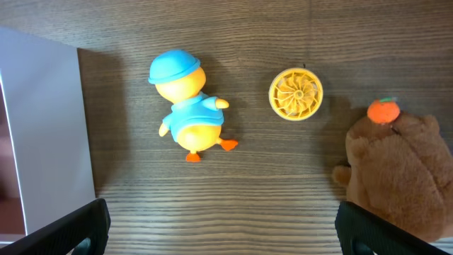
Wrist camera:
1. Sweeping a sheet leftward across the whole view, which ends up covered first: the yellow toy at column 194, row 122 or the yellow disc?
the yellow disc
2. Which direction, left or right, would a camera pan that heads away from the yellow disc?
left
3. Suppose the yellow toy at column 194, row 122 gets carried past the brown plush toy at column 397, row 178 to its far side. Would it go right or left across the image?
right
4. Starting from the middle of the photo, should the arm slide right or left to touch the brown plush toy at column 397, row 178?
right
